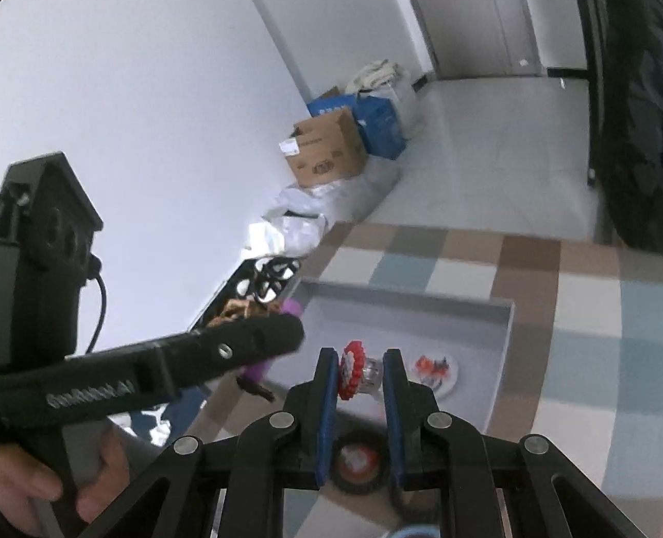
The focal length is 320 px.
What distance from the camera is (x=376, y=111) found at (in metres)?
1.211

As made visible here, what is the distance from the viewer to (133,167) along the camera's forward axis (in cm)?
79.8

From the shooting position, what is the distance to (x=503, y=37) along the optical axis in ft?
4.983

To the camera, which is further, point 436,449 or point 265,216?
point 265,216

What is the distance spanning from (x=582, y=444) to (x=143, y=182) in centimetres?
109.7

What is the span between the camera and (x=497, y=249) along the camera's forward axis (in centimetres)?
28.9

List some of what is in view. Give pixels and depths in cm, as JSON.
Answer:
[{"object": "grey box", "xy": [405, 312], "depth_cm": 24.4}, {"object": "small red-and-white charm", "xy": [353, 370], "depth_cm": 11.5}]

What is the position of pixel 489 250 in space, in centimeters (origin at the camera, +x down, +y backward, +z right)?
(-1.9, -29.3, 15.8)

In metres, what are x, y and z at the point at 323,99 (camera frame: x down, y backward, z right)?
(-0.724, -1.222, -0.046)

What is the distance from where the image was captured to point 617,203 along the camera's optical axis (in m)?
0.339

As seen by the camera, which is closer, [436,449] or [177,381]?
[436,449]

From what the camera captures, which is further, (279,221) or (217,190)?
(279,221)

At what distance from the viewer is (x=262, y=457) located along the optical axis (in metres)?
0.063

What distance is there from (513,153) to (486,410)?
1.243m

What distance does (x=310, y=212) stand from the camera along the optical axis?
3.895 feet

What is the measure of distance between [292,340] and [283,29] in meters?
1.451

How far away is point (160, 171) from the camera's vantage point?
874 mm

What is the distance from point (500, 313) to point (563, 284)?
0.337 feet
